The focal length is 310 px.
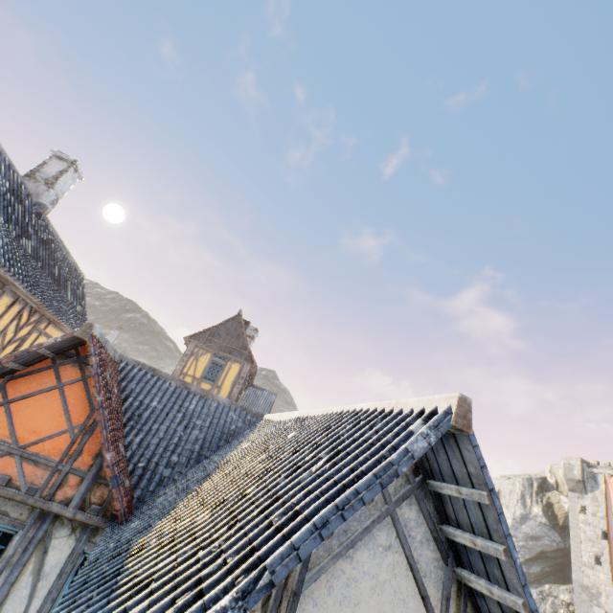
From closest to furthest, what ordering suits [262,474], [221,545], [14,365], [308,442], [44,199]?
[221,545] → [262,474] → [308,442] → [14,365] → [44,199]

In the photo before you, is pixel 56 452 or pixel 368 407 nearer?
pixel 368 407

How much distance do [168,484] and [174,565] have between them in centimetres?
472

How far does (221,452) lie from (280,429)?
2153 mm

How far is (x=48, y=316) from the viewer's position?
10562 millimetres

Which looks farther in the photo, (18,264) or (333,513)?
(18,264)

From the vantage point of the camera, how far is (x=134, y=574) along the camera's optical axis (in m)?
2.85

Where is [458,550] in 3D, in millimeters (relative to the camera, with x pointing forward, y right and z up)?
(3203, 1587, -2547)

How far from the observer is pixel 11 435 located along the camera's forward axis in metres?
5.52

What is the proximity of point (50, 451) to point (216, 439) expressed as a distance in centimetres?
355

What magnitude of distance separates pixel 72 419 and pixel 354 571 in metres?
5.86

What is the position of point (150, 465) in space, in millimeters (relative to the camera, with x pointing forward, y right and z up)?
(6871, -3489, -3554)

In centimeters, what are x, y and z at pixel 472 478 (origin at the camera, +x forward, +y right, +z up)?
(289, 157, -162)

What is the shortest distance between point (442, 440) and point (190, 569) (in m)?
2.57

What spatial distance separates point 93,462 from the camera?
5836 millimetres

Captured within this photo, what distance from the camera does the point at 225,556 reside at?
7.81 ft

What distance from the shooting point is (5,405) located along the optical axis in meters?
5.62

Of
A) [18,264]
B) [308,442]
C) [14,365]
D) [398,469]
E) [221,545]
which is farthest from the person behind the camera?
[18,264]

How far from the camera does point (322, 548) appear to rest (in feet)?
9.39

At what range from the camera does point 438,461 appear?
10.7 feet

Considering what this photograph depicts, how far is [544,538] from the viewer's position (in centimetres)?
2862

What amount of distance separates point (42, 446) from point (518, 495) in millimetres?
41751

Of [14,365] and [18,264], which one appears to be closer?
[14,365]
